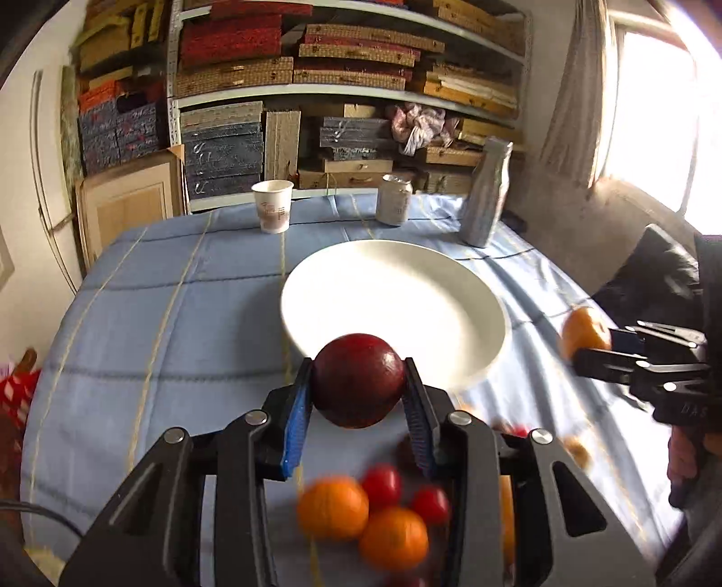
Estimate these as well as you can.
Q1. distance from pixel [487, 406] to the dark red fruit near [358, 386], in inches? Reply in plain English.
A1. The estimated distance from the dark red fruit near [358, 386] to pixel [487, 406] is 7.9 inches.

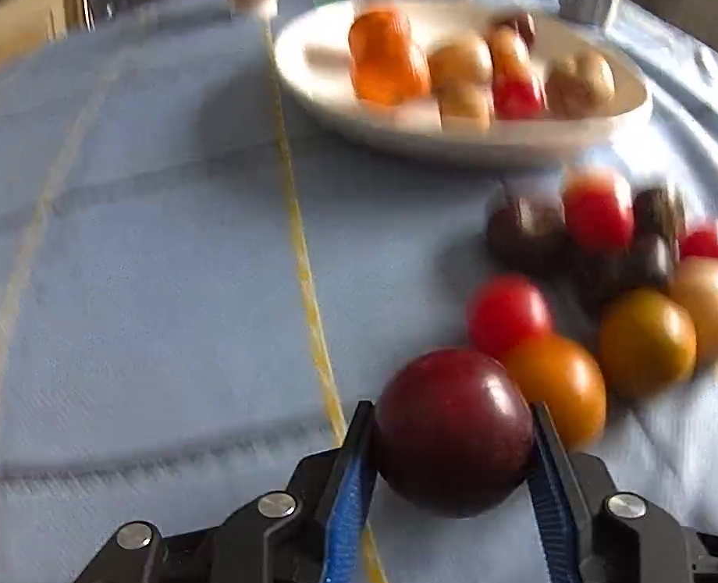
Q2. distance from the blue plaid tablecloth near [129, 282] to pixel [329, 134], in inches? Reply in plain English.
A2. The estimated distance from pixel [329, 134] to the blue plaid tablecloth near [129, 282] is 5.5 inches.

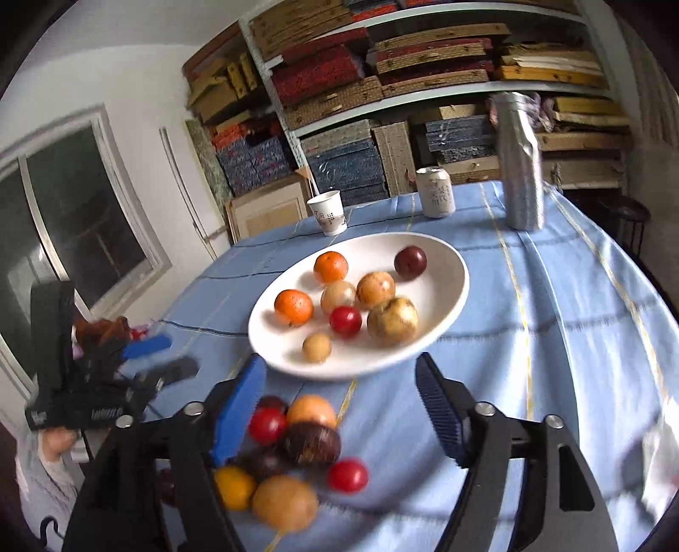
Q3. distance from pixel [467, 224] to the blue cloth near [551, 340], in inches? Reply in plain English.
A3. The estimated distance from the blue cloth near [551, 340] to pixel [467, 224] is 10.7 inches.

